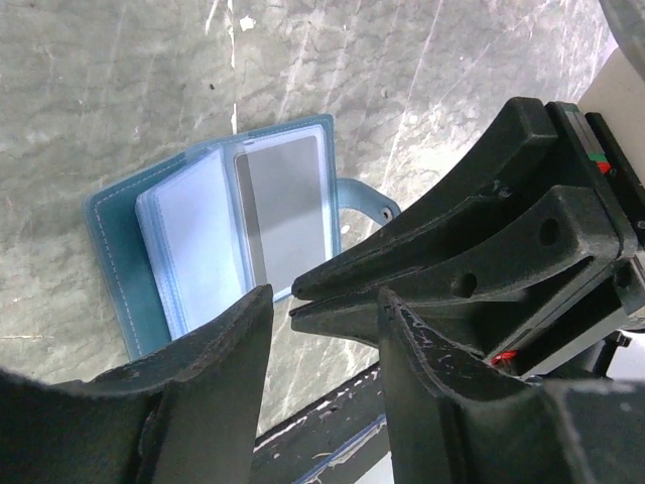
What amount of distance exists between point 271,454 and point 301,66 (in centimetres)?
26.1

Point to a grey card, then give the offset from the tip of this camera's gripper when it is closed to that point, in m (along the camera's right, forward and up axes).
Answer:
(283, 208), offset (-0.022, 0.094, 0.037)

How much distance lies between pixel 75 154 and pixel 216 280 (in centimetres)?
7.7

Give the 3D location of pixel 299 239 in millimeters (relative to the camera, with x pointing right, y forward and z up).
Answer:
(-13, 259, 2)

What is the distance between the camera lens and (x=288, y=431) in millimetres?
321

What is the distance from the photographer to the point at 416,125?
325mm

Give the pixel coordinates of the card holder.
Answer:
(108,251)

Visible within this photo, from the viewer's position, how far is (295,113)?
0.244m

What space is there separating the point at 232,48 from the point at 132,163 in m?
0.072

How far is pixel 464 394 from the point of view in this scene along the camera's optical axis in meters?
0.063

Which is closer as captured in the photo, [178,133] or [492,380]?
[492,380]

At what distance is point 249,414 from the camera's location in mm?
104

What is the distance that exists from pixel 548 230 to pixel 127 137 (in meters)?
0.166

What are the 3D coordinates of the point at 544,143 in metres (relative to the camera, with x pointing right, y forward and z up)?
(0.070, 0.133, 0.031)

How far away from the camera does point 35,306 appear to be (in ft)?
0.593

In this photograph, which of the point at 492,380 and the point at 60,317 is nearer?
the point at 492,380

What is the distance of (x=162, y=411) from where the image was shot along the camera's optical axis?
0.056 meters

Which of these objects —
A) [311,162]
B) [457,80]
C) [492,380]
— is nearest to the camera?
[492,380]

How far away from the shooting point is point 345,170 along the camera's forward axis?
0.285 meters
